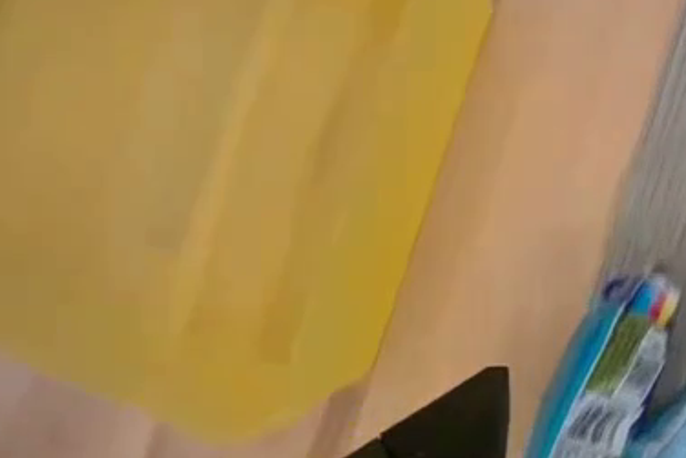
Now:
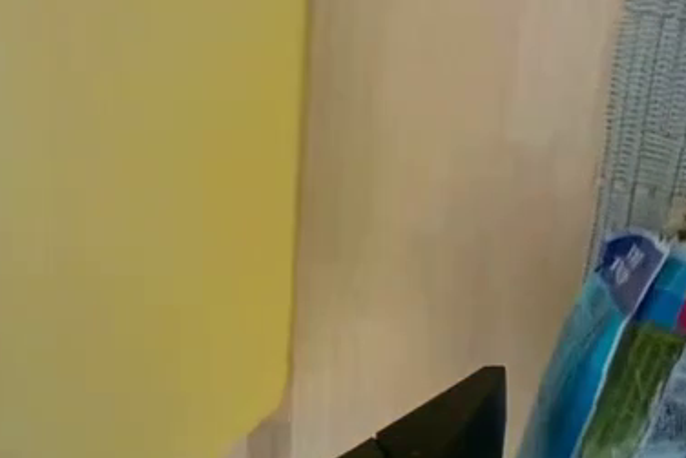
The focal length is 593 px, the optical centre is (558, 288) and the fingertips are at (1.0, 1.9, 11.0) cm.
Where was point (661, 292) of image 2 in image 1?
[642, 296]
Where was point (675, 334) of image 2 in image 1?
[647, 318]
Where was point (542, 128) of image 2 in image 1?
[579, 213]
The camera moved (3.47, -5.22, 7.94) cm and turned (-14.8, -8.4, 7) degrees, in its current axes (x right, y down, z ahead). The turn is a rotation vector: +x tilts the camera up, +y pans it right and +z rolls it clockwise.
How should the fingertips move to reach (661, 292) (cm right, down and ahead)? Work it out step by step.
In image 1: (642, 296)
Lens distortion: small
Without the rotation = (642, 296) rotated by (14.8, 8.4, -7) degrees = (729, 121)
Disparity in y = 121 - 292 = -171 px
Pixels from centre = 121 - 288 = -167 px
Depth = (focal length * move down - pixels from centre * move ahead) / disparity = (593 * (-5.22) - (-167) * 7.94) / (-171) = (-3095.46 - (-1325.98)) / (-171) = -1769.48 / (-171) = 10.3 cm
Right of the camera = (x - centre x) * depth / focal length = (661 - 558) * 10.3 / 593 = 1.8 cm
Down from the camera = (y - centre y) * depth / focal length = (292 - 288) * 10.3 / 593 = 0.1 cm
Offset = (right, down, depth) - fingertips = (1.8, 0.1, 10.3) - (1.0, 1.9, 11.0) = (0.8, -1.8, -0.7) cm
Between the fingers? no
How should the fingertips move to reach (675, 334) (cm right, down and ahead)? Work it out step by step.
In image 1: (647, 318)
Lens distortion: small
Without the rotation = (647, 318) rotated by (14.8, 8.4, -7) degrees = (736, 144)
Disparity in y = 144 - 334 = -190 px
Pixels from centre = 144 - 288 = -144 px
Depth = (focal length * move down - pixels from centre * move ahead) / disparity = (593 * (-5.22) - (-144) * 7.94) / (-190) = (-3095.46 - (-1143.36)) / (-190) = -1952.1 / (-190) = 10.3 cm
Right of the camera = (x - centre x) * depth / focal length = (675 - 558) * 10.3 / 593 = 2.0 cm
Down from the camera = (y - centre y) * depth / focal length = (334 - 288) * 10.3 / 593 = 0.8 cm
Offset = (right, down, depth) - fingertips = (2.0, 0.8, 10.3) - (1.0, 1.9, 11.0) = (1.0, -1.1, -0.7) cm
Between the fingers? maybe
